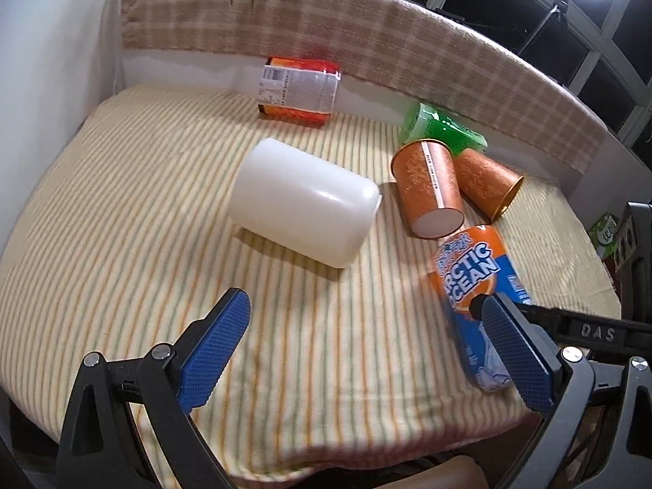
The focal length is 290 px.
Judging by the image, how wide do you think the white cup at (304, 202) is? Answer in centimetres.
About 6.9 centimetres
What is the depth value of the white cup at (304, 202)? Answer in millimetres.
About 184 millimetres
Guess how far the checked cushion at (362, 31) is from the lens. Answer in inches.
About 12.6 inches
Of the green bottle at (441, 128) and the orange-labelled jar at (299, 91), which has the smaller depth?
The orange-labelled jar
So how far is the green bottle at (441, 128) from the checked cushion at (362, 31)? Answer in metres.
About 0.174 metres
